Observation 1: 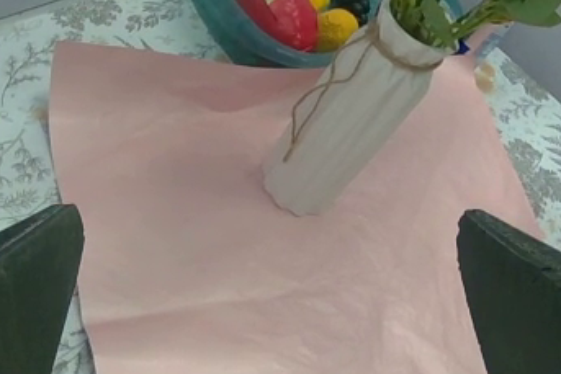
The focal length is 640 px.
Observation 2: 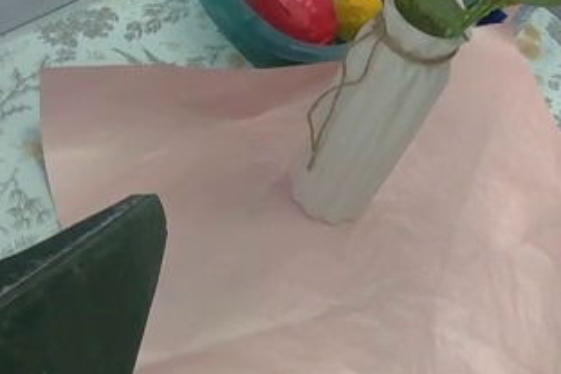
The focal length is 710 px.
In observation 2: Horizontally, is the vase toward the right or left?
Right.
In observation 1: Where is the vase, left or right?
Right.
